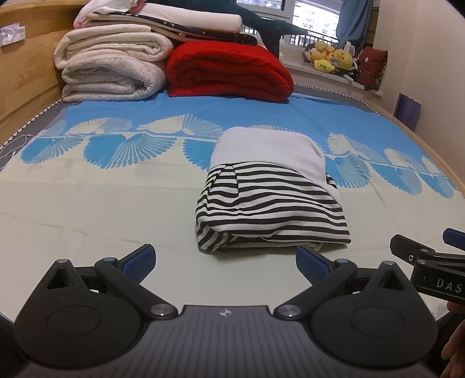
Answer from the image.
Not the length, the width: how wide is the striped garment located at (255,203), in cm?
Approximately 14 centimeters.
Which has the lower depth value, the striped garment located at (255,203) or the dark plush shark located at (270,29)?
The striped garment.
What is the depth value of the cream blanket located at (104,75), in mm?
Approximately 735 millimeters.
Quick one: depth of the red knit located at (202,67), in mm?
Approximately 771 millimeters.
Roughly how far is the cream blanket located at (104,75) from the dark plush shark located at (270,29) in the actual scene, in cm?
Approximately 82 centimeters.
